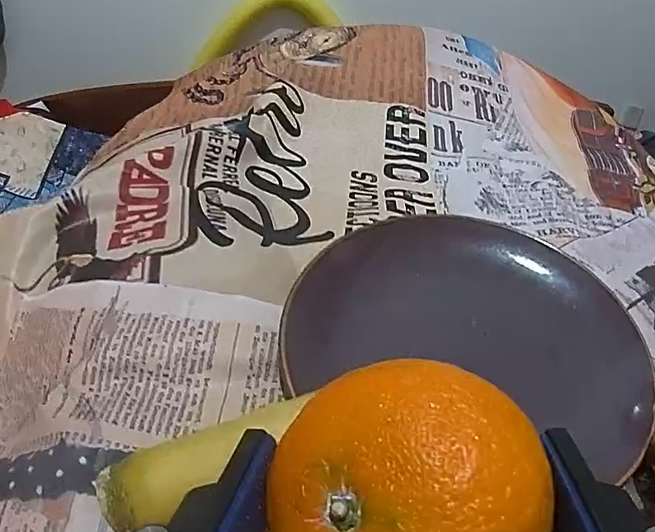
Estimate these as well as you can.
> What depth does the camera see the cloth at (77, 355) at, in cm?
22.5 cm.
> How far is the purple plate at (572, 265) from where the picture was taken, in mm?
282 mm.
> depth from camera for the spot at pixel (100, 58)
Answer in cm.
132.7 cm.
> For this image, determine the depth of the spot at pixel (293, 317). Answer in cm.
24.2 cm.
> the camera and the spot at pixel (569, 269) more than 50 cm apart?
Nope.
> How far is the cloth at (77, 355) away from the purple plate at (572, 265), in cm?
28.1 cm.
